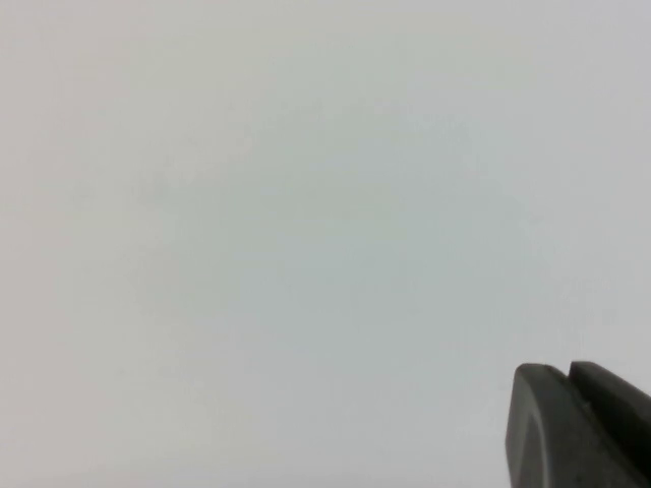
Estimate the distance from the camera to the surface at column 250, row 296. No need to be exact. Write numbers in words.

Three hundred seventy-four millimetres.

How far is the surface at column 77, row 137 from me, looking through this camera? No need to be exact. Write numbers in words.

Three hundred sixty-one millimetres.

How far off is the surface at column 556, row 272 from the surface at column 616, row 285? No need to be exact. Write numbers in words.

Thirty-five millimetres.

